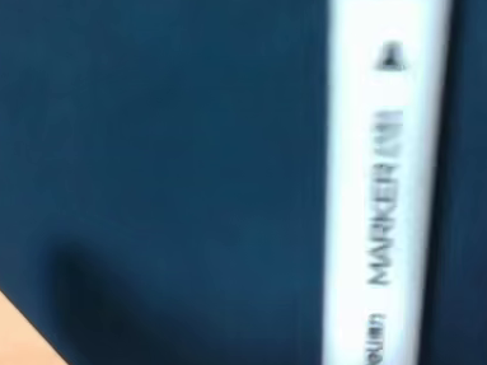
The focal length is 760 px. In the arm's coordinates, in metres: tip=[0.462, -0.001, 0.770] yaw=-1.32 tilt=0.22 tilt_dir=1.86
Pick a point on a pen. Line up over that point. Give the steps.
Pen: at (392, 169)
Spot straight below the gripper: (269, 230)
Error right in the picture ≈ 0.020 m
Error up in the picture ≈ 0.021 m
Picture right, in the arm's axes = (cos(yaw), sin(yaw)) = (cos(-1.32), sin(-1.32)) = (0.248, -0.969)
Picture up, in the arm's axes = (-sin(yaw), cos(yaw)) = (0.969, 0.248)
Move = error right × picture right + error up × picture up = 0.020 × (0.248, -0.969) + 0.021 × (0.969, 0.248) = (0.025, -0.014) m
Goal = tip + move = (0.462, -0.001) + (0.025, -0.014) = (0.487, -0.015) m
Length of the move = √(0.025² + (-0.014)²) = 0.029 m
Lined up before the move (within 0.02 m)? 0.029 ≥ 0.02, so no
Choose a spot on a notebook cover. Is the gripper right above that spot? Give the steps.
Notebook cover: at (132, 82)
Spot straight below the gripper: (269, 230)
Error right in the picture ≈ -0.025 m
Error up in the picture ≈ 0.026 m
Picture right, in the arm's axes = (cos(yaw), sin(yaw)) = (cos(-1.32), sin(-1.32)) = (0.248, -0.969)
Picture up, in the arm's axes = (-sin(yaw), cos(yaw)) = (0.969, 0.248)
Move = error right × picture right + error up × picture up = -0.025 × (0.248, -0.969) + 0.026 × (0.969, 0.248) = (0.019, 0.031) m
Goal = tip + move = (0.462, -0.001) + (0.019, 0.031) = (0.481, 0.030) m
Length of the move = √(0.019² + 0.031²) = 0.036 m
Lined up (within 0.02 m)? 0.036 ≥ 0.02, so no
